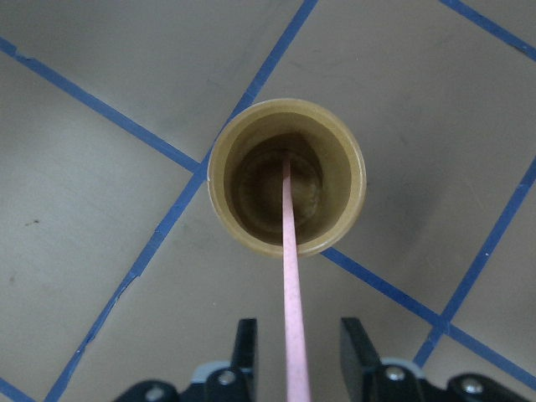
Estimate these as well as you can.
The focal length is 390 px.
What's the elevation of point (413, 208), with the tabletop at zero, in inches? 0.0
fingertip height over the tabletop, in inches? 6.4
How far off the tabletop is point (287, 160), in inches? 0.8
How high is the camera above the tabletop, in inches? 12.8
